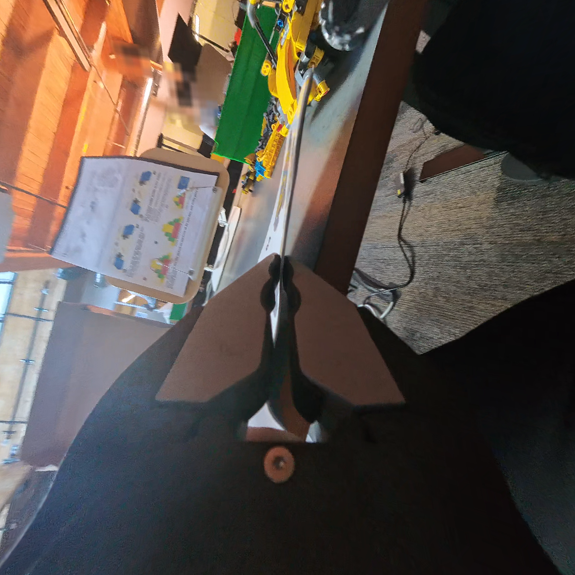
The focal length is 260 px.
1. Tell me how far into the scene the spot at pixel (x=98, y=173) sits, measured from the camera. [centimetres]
65.8 centimetres
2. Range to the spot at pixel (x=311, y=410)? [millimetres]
74 millimetres
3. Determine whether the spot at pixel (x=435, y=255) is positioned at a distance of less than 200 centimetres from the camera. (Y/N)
Y
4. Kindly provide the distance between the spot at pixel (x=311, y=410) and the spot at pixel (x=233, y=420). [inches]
0.8 inches
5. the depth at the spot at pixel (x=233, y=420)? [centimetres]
7.1 centimetres
